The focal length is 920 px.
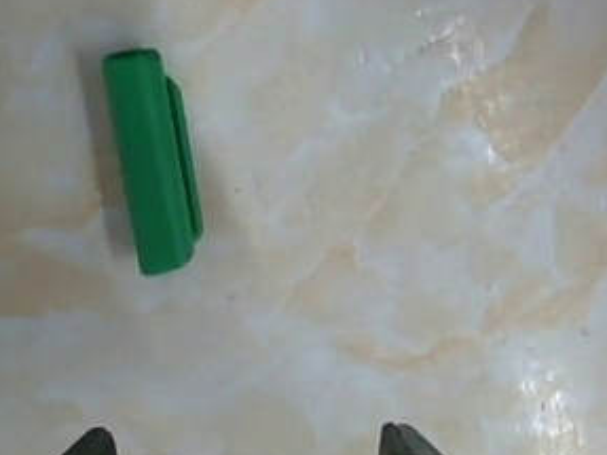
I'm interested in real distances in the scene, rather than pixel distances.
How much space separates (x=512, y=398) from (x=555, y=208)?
51mm

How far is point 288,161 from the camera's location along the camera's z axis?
0.631ft

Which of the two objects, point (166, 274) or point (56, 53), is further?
point (166, 274)

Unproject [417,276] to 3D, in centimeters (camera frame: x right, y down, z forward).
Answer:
(2.6, 1.2, 21.2)

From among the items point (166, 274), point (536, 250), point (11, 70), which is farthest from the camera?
point (536, 250)

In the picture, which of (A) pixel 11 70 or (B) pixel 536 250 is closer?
(A) pixel 11 70

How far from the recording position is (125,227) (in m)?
0.185

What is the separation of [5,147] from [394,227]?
0.085 m

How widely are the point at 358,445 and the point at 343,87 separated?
3.45 inches

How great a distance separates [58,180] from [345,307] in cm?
7.1

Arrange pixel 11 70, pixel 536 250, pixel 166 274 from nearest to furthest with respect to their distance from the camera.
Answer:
pixel 11 70
pixel 166 274
pixel 536 250

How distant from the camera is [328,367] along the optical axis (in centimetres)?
21.2

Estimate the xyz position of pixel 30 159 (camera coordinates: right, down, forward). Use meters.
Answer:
(-0.052, -0.013, 0.174)

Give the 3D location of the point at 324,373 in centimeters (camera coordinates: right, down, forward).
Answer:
(0.5, 3.4, 21.2)

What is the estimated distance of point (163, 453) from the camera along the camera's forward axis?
0.205m

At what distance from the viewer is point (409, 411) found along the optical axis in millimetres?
225

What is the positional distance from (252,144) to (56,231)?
0.142 ft

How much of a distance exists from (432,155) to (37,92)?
0.277 feet

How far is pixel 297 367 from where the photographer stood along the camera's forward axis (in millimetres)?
209

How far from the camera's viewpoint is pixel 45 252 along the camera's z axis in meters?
0.181

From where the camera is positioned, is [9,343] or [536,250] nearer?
[9,343]

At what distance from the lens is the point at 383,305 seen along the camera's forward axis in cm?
21.2

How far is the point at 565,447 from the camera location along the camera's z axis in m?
0.246
